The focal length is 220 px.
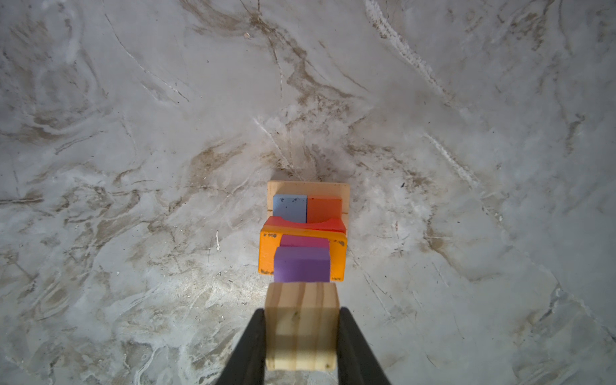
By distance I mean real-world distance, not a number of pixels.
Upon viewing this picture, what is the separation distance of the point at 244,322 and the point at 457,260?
22.4cm

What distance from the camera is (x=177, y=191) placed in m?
0.22

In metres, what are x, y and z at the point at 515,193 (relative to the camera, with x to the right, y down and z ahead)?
(0.197, 0.000, 0.219)

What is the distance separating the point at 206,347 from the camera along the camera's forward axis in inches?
9.39

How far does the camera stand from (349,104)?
208mm

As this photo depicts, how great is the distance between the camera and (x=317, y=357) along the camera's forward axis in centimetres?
8.9

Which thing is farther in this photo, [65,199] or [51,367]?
[51,367]

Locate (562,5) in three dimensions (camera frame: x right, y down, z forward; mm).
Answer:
(218, -151, 199)

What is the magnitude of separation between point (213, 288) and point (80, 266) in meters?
0.14

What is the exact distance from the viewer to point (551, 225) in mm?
223

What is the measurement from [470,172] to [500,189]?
0.03 m

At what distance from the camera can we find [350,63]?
204 mm

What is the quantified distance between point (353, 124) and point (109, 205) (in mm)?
251

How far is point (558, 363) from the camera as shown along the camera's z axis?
24.2 centimetres

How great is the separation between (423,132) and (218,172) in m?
0.20

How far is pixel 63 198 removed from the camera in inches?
8.58

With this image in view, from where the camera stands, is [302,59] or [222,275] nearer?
[302,59]

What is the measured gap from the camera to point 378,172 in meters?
0.22

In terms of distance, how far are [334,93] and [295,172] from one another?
76 millimetres

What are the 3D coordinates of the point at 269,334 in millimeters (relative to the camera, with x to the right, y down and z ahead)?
(-15, 51, 87)

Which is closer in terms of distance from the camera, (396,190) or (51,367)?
(396,190)
